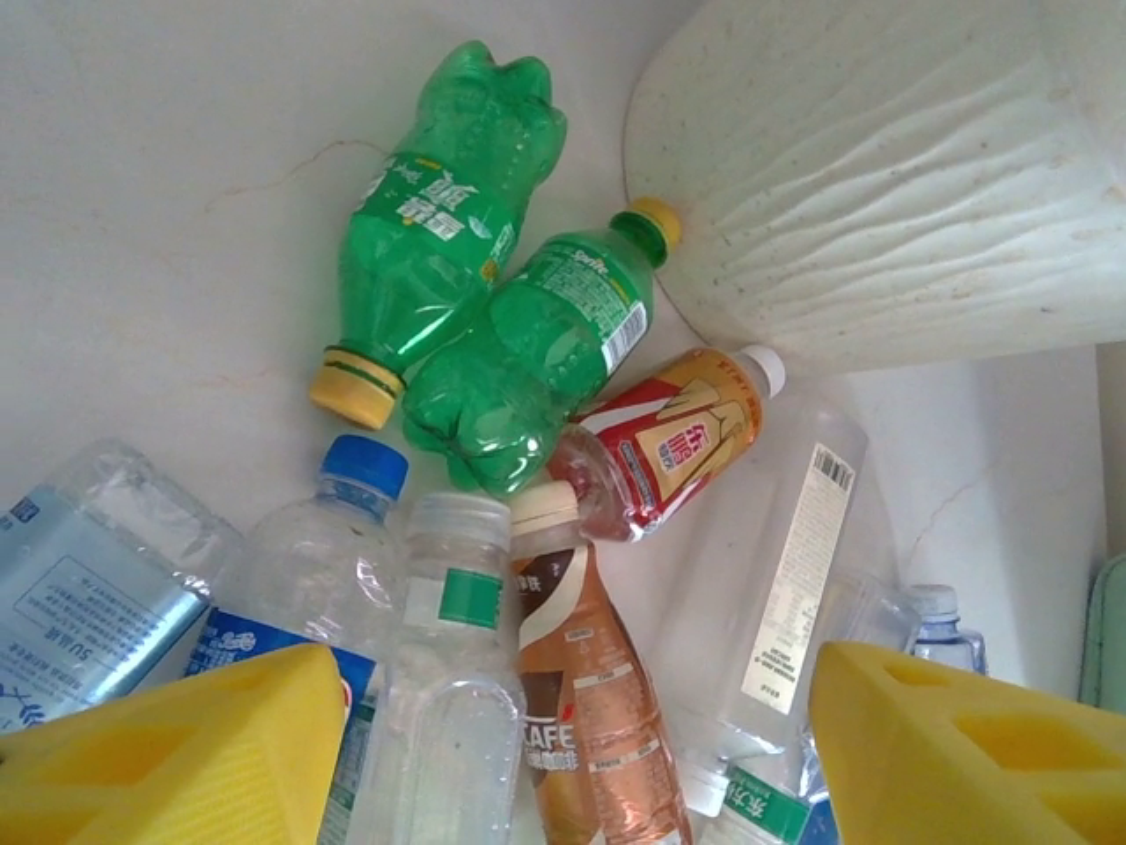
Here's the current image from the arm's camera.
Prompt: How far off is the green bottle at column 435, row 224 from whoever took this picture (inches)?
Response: I'd estimate 9.8 in.

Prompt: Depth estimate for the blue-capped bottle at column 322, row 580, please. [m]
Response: The camera is 0.223 m from the blue-capped bottle at column 322, row 580.

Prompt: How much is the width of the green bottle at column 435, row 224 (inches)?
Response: Probably around 2.2 in.

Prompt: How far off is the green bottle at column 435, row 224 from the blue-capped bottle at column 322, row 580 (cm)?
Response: 12.8 cm or so.

